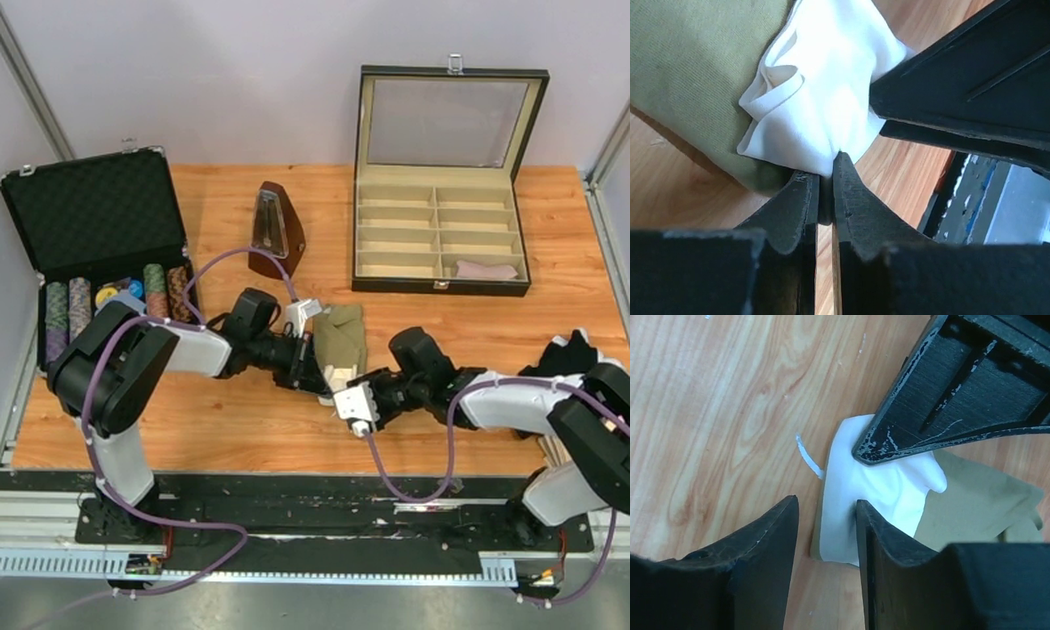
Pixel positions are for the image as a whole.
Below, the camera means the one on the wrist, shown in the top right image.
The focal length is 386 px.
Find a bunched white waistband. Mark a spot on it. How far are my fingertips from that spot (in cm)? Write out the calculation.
Where the fingertips would meet: at (825, 159), depth: about 14.9 cm
Bunched white waistband: at (827, 85), depth: about 13.6 cm
Forward = object depth - fingertip depth = 13.6 - 14.9 = -1.3 cm
Right of the fingertips: about 0.1 cm
Down from the fingertips: about -2.8 cm
Distance = sqrt(forward^2 + right^2 + down^2) = sqrt((-1.3)^2 + 0.1^2 + (-2.8)^2) = 3.1 cm
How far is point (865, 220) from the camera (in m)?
0.083
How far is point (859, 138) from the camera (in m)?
0.143
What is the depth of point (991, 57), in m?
0.139
